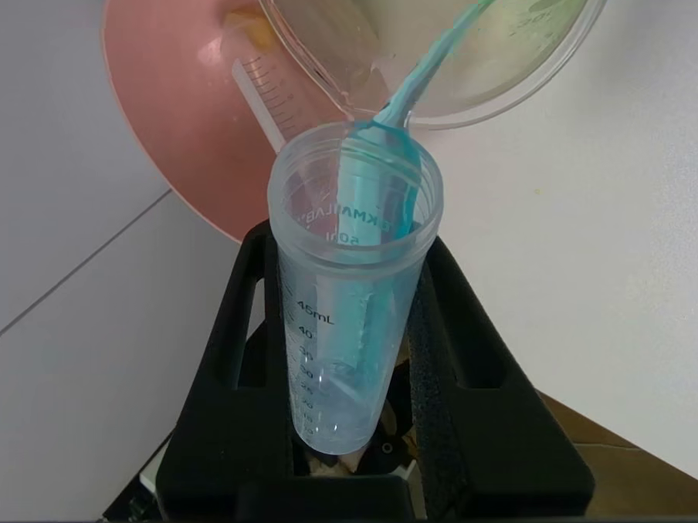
Would you say pixel 90,2 or the yellowish trace located at 255,31 is farther from the camera?
=> pixel 90,2
Who is nearer to the camera, pixel 180,283 or the pink bowl located at 174,95?
=> pink bowl located at 174,95
Find the depth of pixel 497,247. Answer in cm. Leave out the unit.
=> 29.0
From where this photo was taken, how far away is pixel 678,64? Answer in cm. Leave out the unit.
=> 18.7
Please tell me the depth of pixel 36,298 as seen from the camera. Answer in cm. Leave out the unit.
=> 34.2
